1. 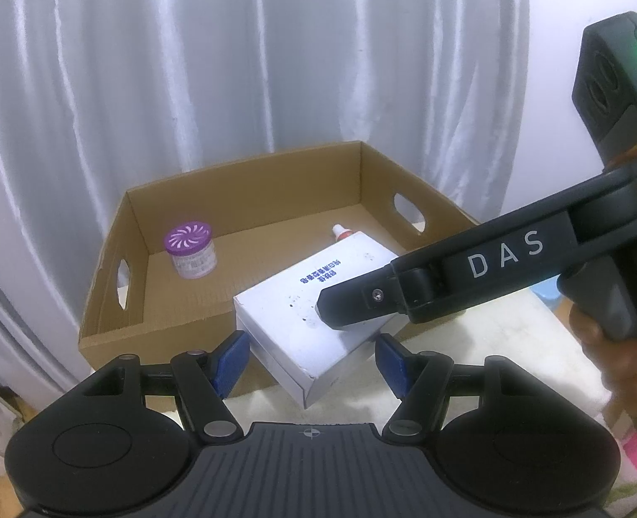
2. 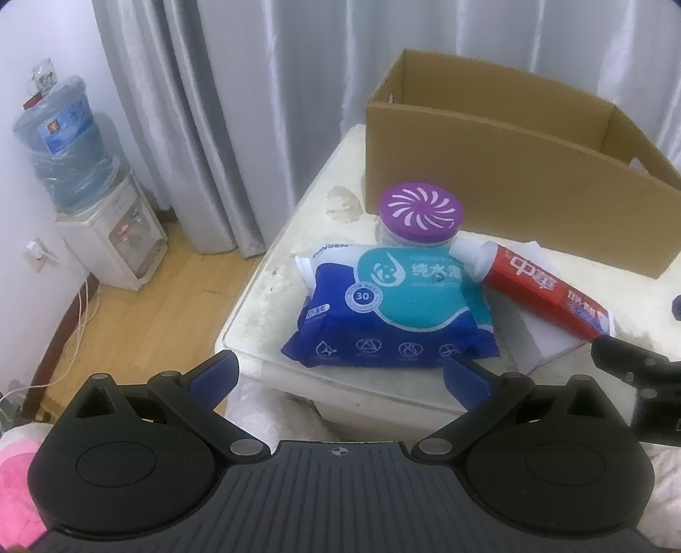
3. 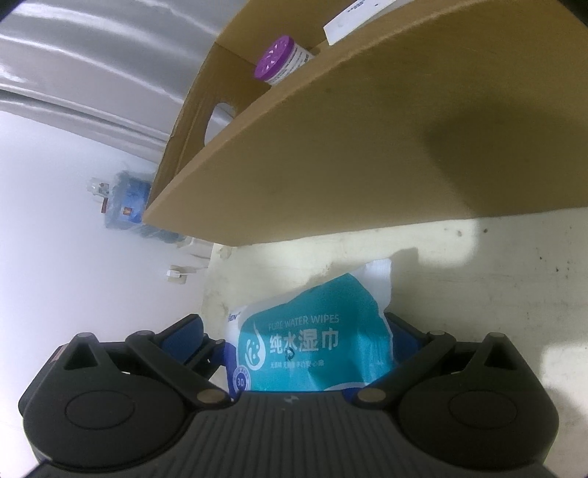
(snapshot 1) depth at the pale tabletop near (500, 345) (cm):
30.8
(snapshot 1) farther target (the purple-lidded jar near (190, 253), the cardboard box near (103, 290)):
purple-lidded jar
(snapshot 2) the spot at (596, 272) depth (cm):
25.6
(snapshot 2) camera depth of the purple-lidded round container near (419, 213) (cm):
24.4
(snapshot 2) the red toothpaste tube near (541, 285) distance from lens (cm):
17.7
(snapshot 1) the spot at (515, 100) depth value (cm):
69.3
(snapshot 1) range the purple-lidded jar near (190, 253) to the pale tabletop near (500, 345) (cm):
41.1
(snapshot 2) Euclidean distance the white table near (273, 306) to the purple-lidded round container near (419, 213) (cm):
14.2
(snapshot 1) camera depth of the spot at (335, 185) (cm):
50.7
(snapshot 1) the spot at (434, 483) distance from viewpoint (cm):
4.2
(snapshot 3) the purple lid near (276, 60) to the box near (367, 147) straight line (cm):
24.9
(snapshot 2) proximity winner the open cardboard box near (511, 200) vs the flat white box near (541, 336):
flat white box
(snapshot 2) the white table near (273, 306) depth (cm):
25.6
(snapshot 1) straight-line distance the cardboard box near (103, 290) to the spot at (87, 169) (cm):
37.3
